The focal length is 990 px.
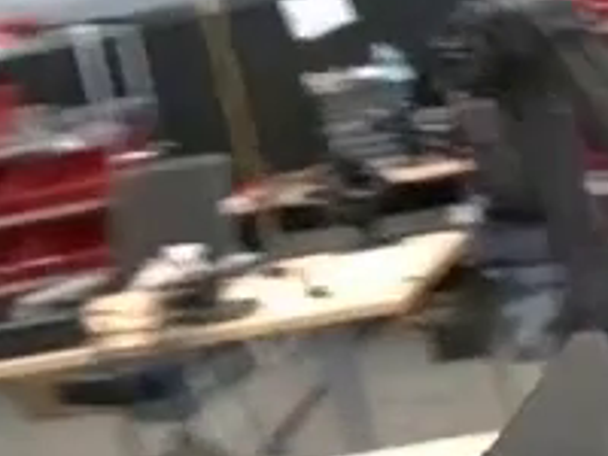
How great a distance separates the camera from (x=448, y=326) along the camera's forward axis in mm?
2236

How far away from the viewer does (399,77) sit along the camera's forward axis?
4242mm

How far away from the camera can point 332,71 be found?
4245mm

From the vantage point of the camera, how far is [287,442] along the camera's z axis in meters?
3.357

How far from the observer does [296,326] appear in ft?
6.658

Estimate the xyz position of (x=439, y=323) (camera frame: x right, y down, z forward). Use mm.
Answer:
(312, 219, 2249)

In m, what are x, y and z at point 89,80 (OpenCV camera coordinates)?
(-0.893, -0.641, 4.573)

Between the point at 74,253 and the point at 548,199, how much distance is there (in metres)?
3.986

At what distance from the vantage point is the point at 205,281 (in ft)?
7.557

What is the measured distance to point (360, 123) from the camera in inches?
165.86

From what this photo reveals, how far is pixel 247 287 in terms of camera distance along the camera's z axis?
2405 millimetres

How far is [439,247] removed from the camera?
238.1 cm

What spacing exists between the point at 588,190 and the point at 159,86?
385.2cm

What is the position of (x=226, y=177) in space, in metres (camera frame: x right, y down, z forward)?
(-0.224, -0.157, 3.207)

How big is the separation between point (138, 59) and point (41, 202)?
29.36 inches

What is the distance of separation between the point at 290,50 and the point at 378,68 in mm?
384
